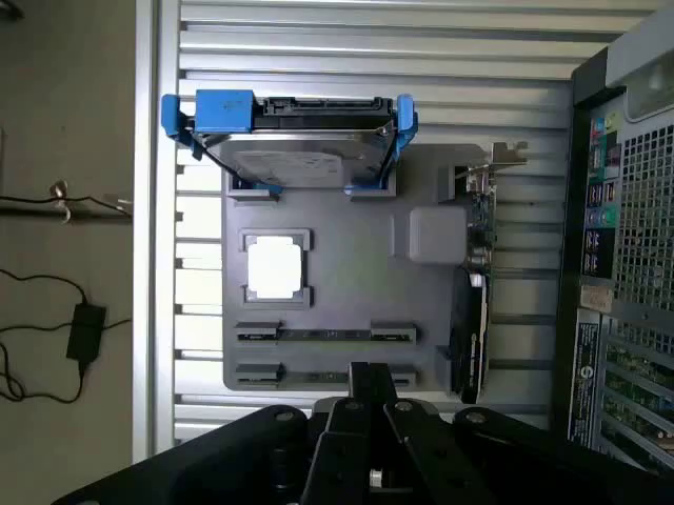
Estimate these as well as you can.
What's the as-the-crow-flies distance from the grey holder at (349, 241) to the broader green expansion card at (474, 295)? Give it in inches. Between the grey holder at (349, 241) and the broader green expansion card at (474, 295), the distance is 4.5 inches.
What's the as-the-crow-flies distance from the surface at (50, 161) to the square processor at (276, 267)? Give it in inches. Between the surface at (50, 161) and the square processor at (276, 267), the distance is 49.7 inches.
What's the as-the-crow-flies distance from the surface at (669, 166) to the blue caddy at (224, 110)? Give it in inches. Between the surface at (669, 166) and the blue caddy at (224, 110), the distance is 10.1 inches.
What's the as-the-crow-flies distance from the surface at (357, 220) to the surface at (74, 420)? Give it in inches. Between the surface at (357, 220) and the surface at (74, 420), the distance is 53.4 inches.
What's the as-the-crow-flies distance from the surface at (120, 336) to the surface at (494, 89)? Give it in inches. Between the surface at (120, 336) and the surface at (494, 89), the distance is 49.5 inches.
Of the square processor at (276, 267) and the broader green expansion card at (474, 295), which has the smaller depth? Between the square processor at (276, 267) and the broader green expansion card at (474, 295), the one closer to the camera is the broader green expansion card.
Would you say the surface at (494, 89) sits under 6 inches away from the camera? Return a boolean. False
